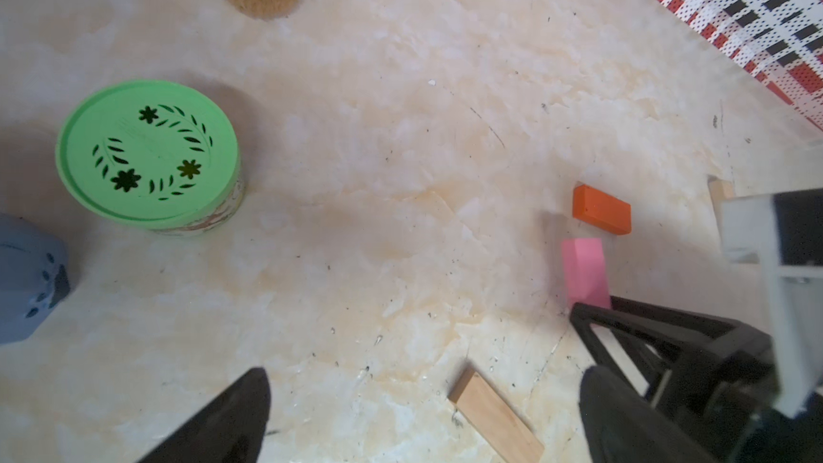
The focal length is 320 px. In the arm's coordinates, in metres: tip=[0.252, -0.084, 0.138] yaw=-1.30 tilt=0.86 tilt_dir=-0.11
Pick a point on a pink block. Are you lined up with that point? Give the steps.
Pink block: pixel (582, 251)
Spot straight below the gripper: (346, 347)
Gap right in the image ≈ 0.157 m
Gap up in the image ≈ 0.060 m
Image right, in the arm's axes = (cos(yaw), sin(yaw)) = (cos(-1.30), sin(-1.30)) = (0.267, -0.964)
Image up, in the arm's axes = (-sin(yaw), cos(yaw)) = (0.964, 0.267)
Move = gap right · image right + gap up · image up = 0.157 · (0.267, -0.964) + 0.060 · (0.964, 0.267) = (0.100, -0.135) m
New position = tip + move = (0.252, -0.084) + (0.100, -0.135) = (0.352, -0.219) m
Distance to move = √(0.100² + (-0.135)²) = 0.168 m
Lined up (within 0.02 m)? 0.168 ≥ 0.02, so no
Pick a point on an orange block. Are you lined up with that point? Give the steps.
Orange block: pixel (601, 210)
Spot straight below the gripper: (346, 347)
Gap right in the image ≈ 0.228 m
Gap up in the image ≈ 0.106 m
Image right, in the arm's axes = (cos(yaw), sin(yaw)) = (cos(-1.30), sin(-1.30)) = (0.267, -0.964)
Image up, in the arm's axes = (-sin(yaw), cos(yaw)) = (0.964, 0.267)
Move = gap right · image right + gap up · image up = 0.228 · (0.267, -0.964) + 0.106 · (0.964, 0.267) = (0.163, -0.191) m
New position = tip + move = (0.252, -0.084) + (0.163, -0.191) = (0.415, -0.275) m
Distance to move = √(0.163² + (-0.191)²) = 0.251 m
Lined up (within 0.02 m)? 0.251 ≥ 0.02, so no
